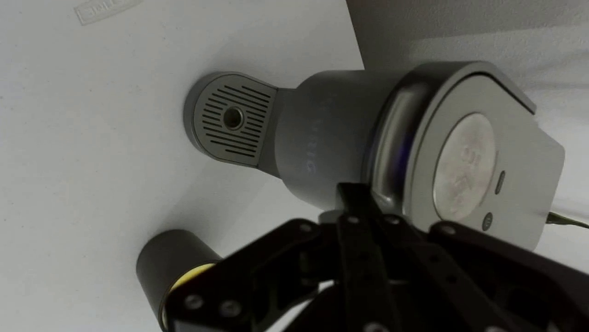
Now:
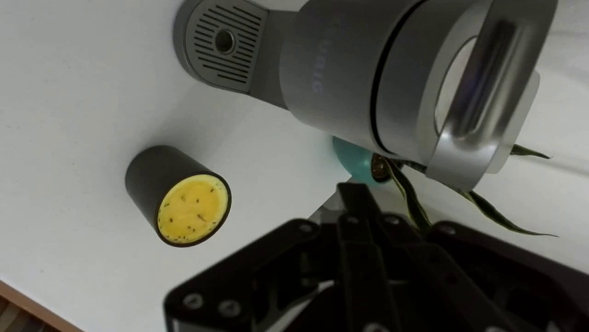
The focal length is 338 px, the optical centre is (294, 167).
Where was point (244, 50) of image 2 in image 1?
[252, 126]
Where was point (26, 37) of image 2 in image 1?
[42, 142]
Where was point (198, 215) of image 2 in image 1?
hidden
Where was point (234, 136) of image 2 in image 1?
[247, 212]
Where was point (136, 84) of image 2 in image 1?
[147, 172]
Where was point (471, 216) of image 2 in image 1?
hidden
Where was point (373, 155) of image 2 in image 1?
hidden
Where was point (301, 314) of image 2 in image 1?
on the gripper
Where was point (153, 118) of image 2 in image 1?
[164, 203]
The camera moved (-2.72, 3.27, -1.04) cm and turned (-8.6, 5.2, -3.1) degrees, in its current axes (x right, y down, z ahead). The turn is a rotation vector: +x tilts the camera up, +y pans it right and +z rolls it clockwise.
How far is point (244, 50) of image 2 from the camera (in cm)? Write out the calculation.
Same point in image 1: (252, 126)
Lens distortion: small
With the camera's turn undone = (252, 126) rotated by (8.6, -5.2, 3.1) degrees = (222, 69)
Parallax in x = 222 − 244 = -22 px
Pixels from centre = 222 − 294 = -72 px
Depth = (focal length × move right − pixels from centre × move ahead) / parallax = (338 × (-2.72) − (-72) × (-1.04)) / (-22) = (-919.36 − 74.88) / (-22) = -994.24 / (-22) = 45.2 cm
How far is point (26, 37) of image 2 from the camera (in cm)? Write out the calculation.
Same point in image 1: (42, 142)
Lens distortion: small
With the camera's turn undone = (42, 142) rotated by (8.6, -5.2, 3.1) degrees = (-14, 70)
Parallax in x = -14 − 26 = -40 px
Pixels from centre = -14 − 294 = -308 px
Depth = (focal length × move right − pixels from centre × move ahead) / parallax = (338 × (-2.72) − (-308) × (-1.04)) / (-40) = (-919.36 − 320.32) / (-40) = -1239.68 / (-40) = 31.0 cm
